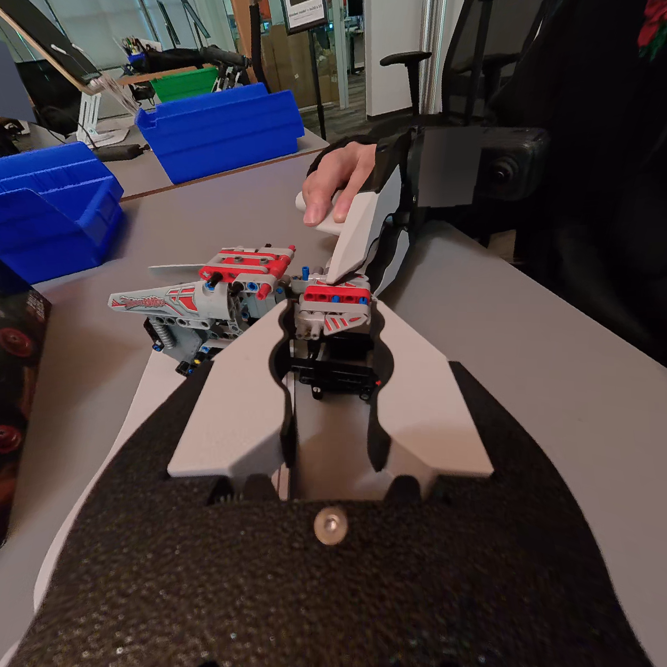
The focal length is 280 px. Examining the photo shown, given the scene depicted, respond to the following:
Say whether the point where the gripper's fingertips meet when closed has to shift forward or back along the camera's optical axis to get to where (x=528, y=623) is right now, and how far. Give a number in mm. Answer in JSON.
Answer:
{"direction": "back", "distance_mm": 113}

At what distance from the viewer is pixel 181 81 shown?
3.961 ft

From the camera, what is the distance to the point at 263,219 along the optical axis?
404mm

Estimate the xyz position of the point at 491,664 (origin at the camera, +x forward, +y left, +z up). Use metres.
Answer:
(0.037, -0.021, -0.043)

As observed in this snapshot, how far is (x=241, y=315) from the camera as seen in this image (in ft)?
0.585

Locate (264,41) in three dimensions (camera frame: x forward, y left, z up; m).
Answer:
(3.870, 0.954, 4.038)

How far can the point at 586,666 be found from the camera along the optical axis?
36mm

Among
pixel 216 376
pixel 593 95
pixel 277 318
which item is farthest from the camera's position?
pixel 593 95

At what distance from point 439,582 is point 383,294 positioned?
239 millimetres

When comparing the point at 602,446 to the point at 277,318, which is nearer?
the point at 277,318

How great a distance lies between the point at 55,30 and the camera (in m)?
0.817

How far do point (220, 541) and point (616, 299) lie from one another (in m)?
0.303

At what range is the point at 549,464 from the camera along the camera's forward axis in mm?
65

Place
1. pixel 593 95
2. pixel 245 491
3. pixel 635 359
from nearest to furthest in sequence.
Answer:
1. pixel 245 491
2. pixel 635 359
3. pixel 593 95

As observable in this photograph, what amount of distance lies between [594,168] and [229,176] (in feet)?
1.795

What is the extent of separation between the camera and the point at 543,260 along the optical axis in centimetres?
27.9

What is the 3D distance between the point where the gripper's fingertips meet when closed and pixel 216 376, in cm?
7.9

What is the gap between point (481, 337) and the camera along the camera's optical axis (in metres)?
0.221

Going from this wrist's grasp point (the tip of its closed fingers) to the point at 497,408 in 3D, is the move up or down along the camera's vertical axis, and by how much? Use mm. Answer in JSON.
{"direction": "down", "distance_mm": 35}

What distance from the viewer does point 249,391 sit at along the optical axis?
0.271 feet

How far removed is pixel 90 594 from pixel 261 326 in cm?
8.1

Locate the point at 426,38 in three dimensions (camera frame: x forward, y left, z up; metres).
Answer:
(2.866, -0.955, 3.023)

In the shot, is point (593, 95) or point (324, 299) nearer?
point (324, 299)

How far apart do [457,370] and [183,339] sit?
177 millimetres

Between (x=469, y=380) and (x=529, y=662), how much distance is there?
0.198 feet

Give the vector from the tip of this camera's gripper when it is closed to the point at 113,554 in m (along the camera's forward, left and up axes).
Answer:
(-0.103, 0.039, -0.053)

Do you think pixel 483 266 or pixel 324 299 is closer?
pixel 324 299
